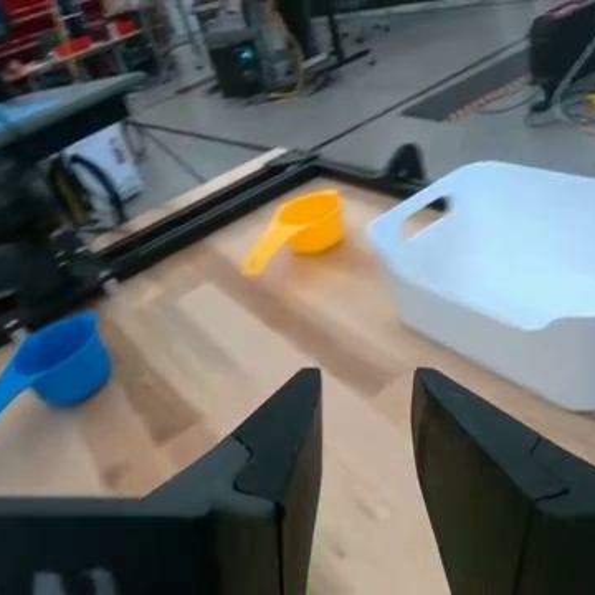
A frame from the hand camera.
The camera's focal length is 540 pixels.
end effector lateral offset to the white basket @ [547, 280]: 17.3 cm to the right.
sideways offset of the light blue cup @ [58, 364] from fingertips: 22.4 cm to the left.
the blue handle @ [10, 385] fingertip range: 41.4 cm.
fingertips to the white basket @ [547, 280] along approach axis: 31.7 cm.
